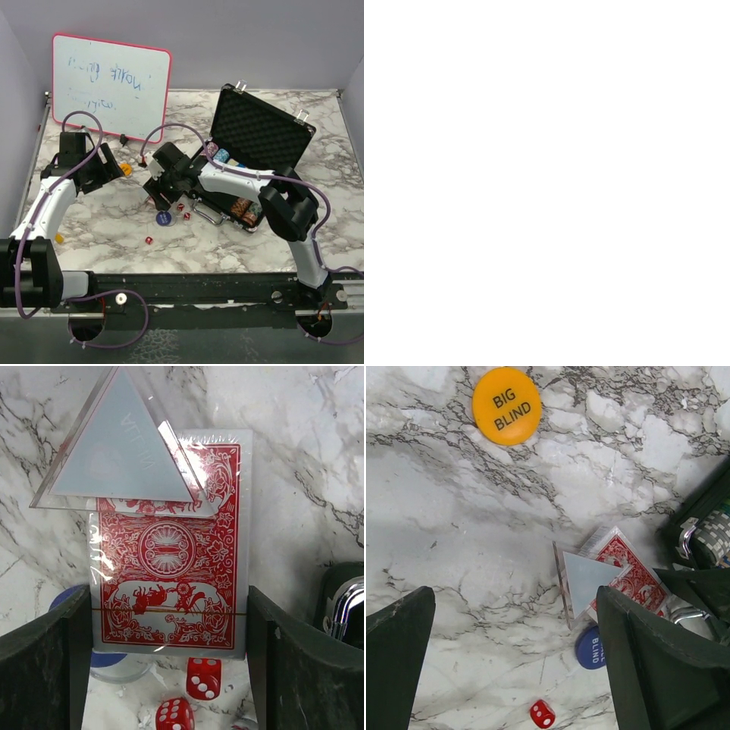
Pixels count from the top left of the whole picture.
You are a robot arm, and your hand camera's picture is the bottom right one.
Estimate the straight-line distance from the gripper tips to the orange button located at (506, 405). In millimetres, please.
135 millimetres.
